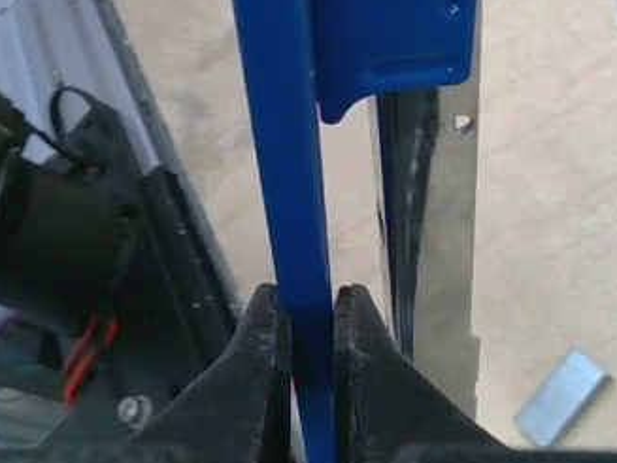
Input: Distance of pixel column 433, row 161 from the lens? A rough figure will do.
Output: roughly 12 centimeters
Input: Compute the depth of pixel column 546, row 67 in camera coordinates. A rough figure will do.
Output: roughly 27 centimeters
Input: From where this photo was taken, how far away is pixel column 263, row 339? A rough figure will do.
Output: roughly 11 centimeters
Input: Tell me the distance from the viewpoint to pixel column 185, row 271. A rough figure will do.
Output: roughly 35 centimeters
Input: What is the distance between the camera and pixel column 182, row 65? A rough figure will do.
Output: roughly 42 centimeters
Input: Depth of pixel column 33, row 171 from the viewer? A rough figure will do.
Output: roughly 33 centimeters
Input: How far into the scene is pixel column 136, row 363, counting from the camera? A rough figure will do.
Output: roughly 34 centimeters
